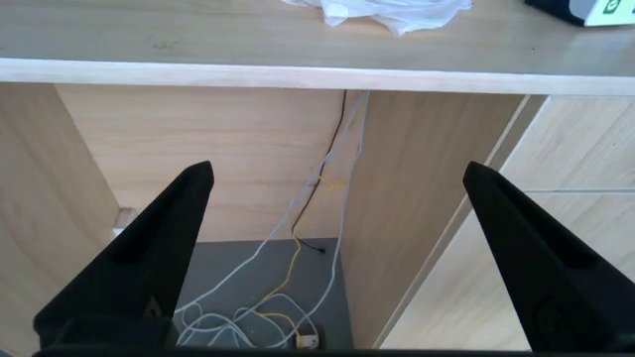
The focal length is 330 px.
> For the counter seen at (149, 68) and point (88, 199), whose distance to the camera is larger? Tell me briefly.
point (88, 199)
> Can you see whether point (413, 44) or point (23, 103) is farther from the camera? Tell me briefly.
Looks like point (23, 103).
> i need the depth for point (608, 240)
Answer in millimetres. Tell me briefly.
Somewhere near 560 millimetres.
